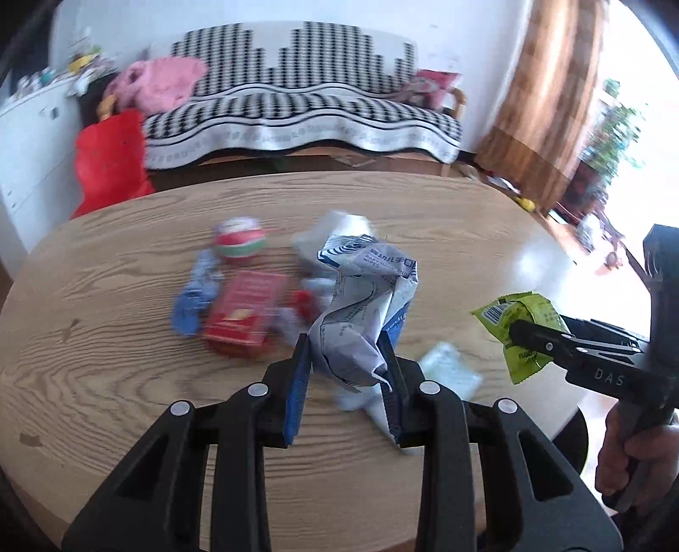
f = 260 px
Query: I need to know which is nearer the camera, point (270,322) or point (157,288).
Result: point (270,322)
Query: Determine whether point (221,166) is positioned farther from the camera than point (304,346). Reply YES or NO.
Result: YES
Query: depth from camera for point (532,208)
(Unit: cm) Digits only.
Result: 155.5
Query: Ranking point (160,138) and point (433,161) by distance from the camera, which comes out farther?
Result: point (433,161)
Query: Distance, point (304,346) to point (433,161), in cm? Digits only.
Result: 123.7
